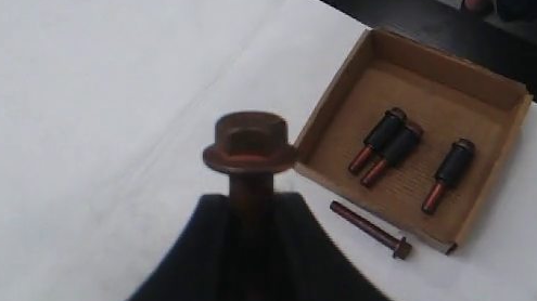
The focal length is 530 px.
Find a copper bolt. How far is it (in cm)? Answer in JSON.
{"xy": [400, 248], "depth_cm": 44.5}
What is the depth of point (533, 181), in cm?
46.1
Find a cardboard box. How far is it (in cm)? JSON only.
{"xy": [458, 100], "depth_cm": 50.5}
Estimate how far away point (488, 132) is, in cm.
48.5
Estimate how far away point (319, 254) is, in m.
0.088
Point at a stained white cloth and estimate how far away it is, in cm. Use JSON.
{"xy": [77, 59], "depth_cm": 60.5}
